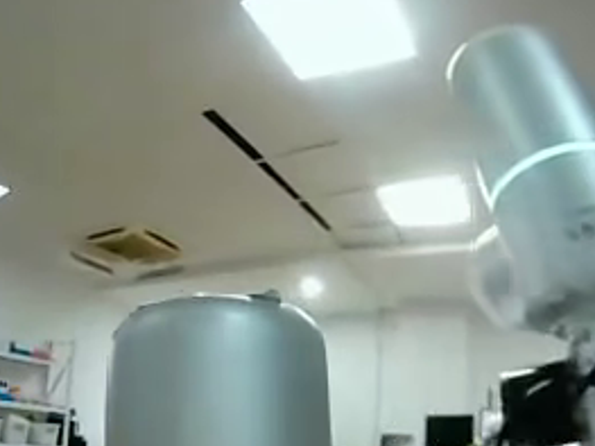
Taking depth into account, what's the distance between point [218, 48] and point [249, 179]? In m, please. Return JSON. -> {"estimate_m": 1.25}
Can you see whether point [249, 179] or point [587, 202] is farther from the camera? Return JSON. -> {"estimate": "point [249, 179]"}
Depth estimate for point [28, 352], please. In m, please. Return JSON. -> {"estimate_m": 4.12}
